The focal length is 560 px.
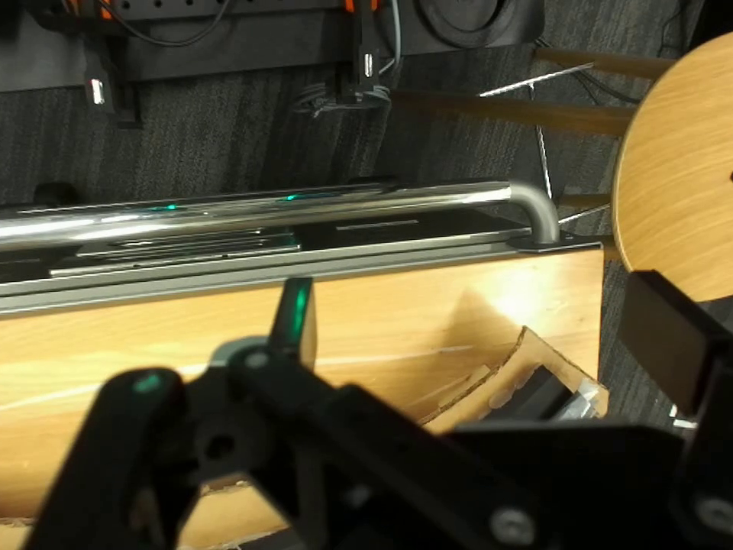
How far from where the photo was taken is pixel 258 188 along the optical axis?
1255 mm

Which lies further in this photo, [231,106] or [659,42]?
[659,42]

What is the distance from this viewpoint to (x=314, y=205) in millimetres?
448

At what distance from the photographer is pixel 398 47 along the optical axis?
1.733 feet

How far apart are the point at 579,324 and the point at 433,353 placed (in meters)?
0.138

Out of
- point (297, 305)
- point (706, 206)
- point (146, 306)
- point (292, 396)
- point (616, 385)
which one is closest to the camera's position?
point (292, 396)

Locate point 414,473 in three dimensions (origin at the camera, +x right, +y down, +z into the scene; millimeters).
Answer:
(7, 28, 78)

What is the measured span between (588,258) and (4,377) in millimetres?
461

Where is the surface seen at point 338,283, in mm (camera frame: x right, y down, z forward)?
(-21, 7, 435)

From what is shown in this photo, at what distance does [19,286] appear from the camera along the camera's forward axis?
448mm

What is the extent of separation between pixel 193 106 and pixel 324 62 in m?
0.745

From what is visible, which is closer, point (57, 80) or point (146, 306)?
point (146, 306)

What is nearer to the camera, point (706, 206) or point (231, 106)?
point (706, 206)

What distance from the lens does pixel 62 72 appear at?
19.78 inches

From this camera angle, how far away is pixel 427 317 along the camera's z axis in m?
0.456

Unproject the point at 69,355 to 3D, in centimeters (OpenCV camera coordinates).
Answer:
(-21.2, 5.8, 41.4)

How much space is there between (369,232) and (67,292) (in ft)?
0.817

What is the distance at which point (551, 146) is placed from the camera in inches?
56.79

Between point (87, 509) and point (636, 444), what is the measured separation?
0.084m

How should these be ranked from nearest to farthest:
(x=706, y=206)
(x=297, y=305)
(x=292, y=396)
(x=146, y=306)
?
1. (x=292, y=396)
2. (x=297, y=305)
3. (x=146, y=306)
4. (x=706, y=206)

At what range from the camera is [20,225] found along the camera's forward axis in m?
0.419

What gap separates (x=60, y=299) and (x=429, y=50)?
395mm

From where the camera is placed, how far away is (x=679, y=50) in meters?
1.498
